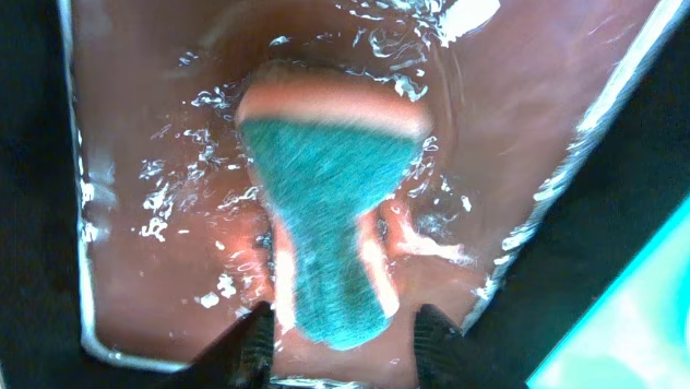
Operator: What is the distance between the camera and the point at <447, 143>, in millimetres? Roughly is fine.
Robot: 125 mm
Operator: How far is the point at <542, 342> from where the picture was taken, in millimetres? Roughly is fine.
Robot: 137 mm
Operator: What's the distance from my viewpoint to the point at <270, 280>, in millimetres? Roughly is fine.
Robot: 152 mm
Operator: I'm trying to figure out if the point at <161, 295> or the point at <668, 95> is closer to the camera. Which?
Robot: The point at <668, 95>
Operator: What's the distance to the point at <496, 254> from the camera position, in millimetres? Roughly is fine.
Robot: 150 mm
